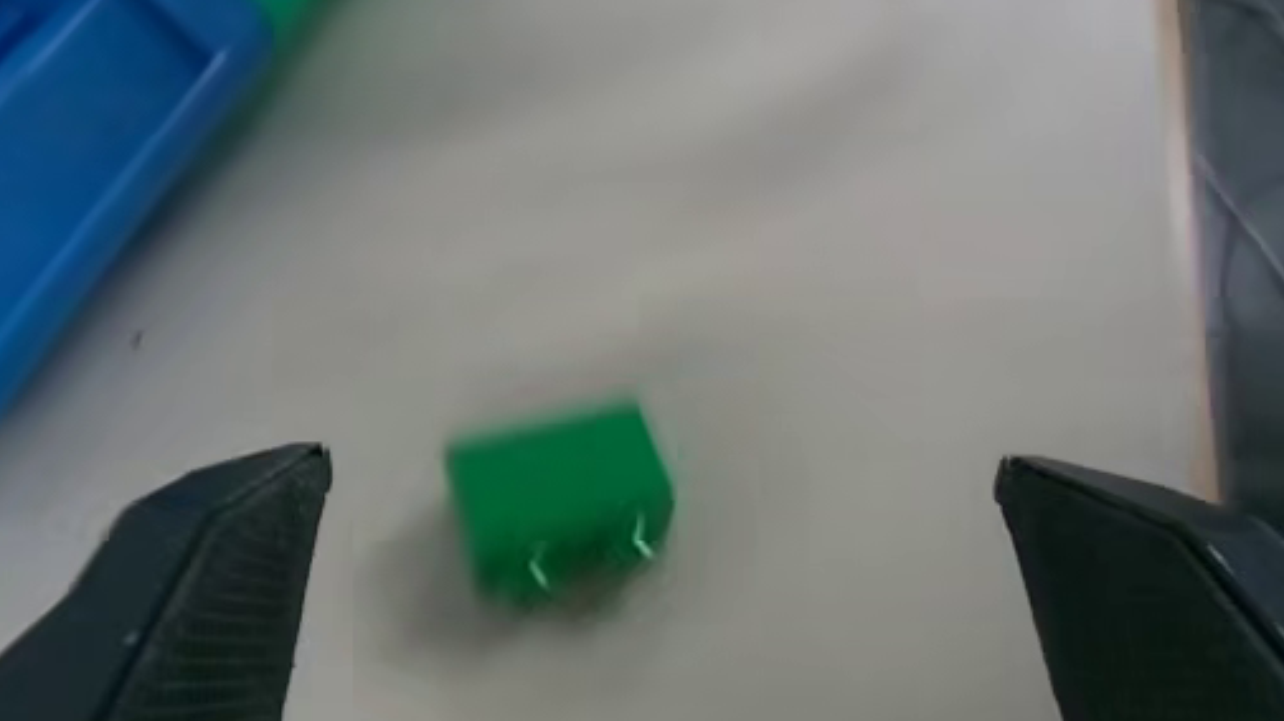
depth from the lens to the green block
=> 14.6 cm
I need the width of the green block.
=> 3.1 cm
